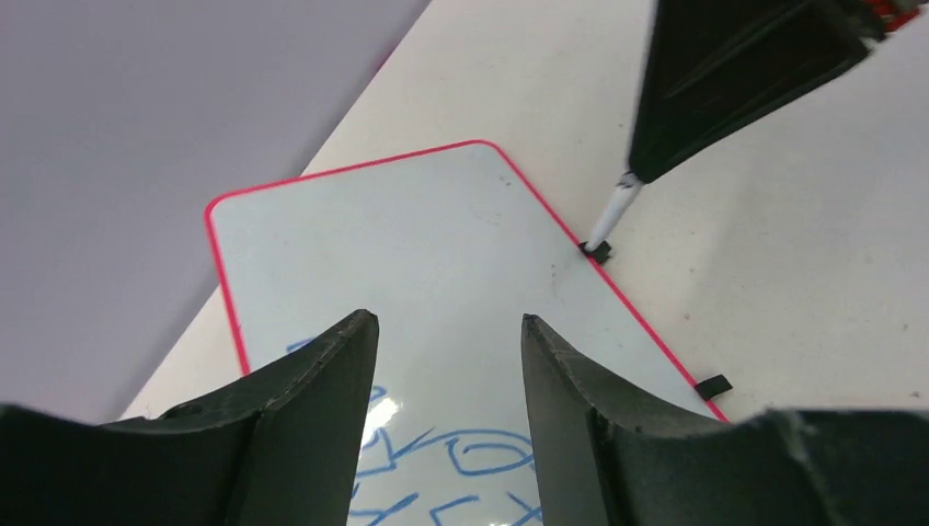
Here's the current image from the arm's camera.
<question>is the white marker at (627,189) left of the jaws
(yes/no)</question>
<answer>No.</answer>
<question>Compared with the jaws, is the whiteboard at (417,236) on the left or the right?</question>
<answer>Left.</answer>
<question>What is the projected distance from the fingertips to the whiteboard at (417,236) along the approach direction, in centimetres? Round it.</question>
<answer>Roughly 21 centimetres.</answer>
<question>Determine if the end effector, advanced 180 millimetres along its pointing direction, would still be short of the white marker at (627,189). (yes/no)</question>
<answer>No.</answer>
